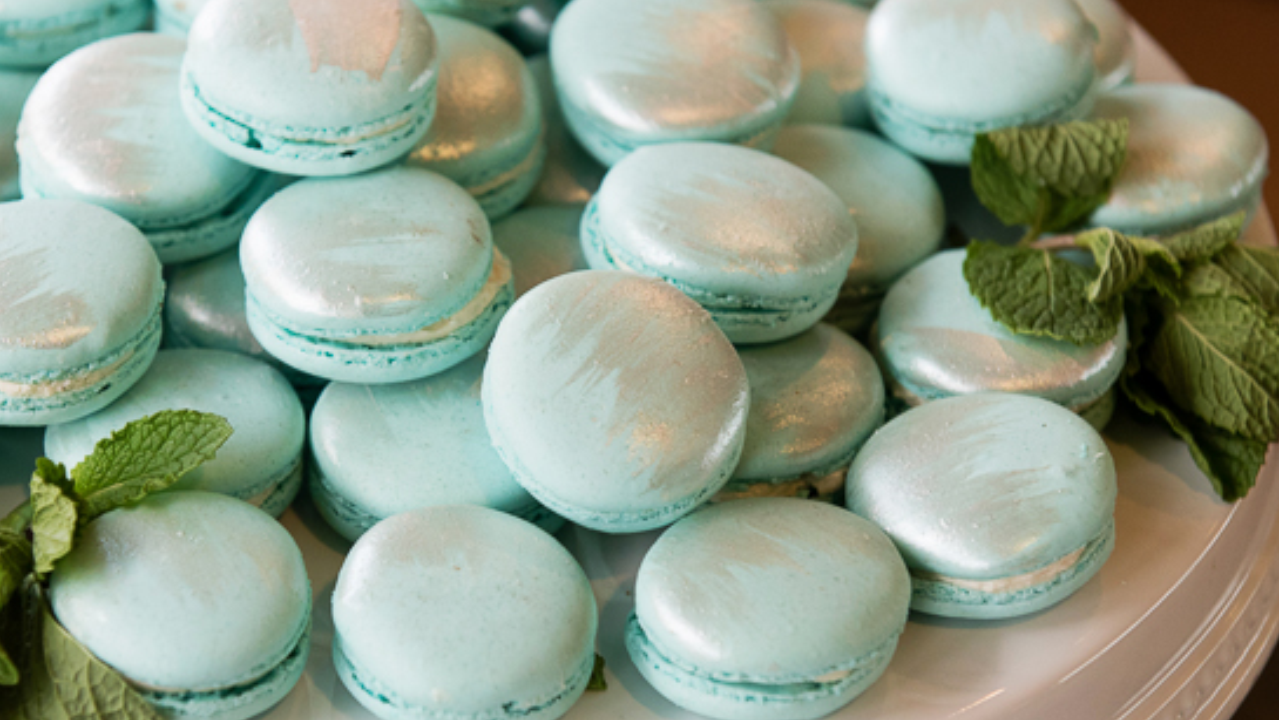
the stack of macarons z distance from camera	41.8 cm.
est. distance the surface at (601, 390) to the stack of macarons at (397, 240)	4.8 cm.
straight-line distance the surface at (1167, 477) to the macaron shell at (989, 503)	5.1 cm.
the macaron shell at (989, 503) observed depth	40.3 cm.
distance the shimmery blue macaron at (768, 610) to the surface at (536, 657)	3.8 cm.
the surface at (536, 657) camera depth	37.9 cm.
camera range to the shimmery blue macaron at (768, 610)	38.2 cm.
range to the surface at (1167, 477)	43.6 cm.
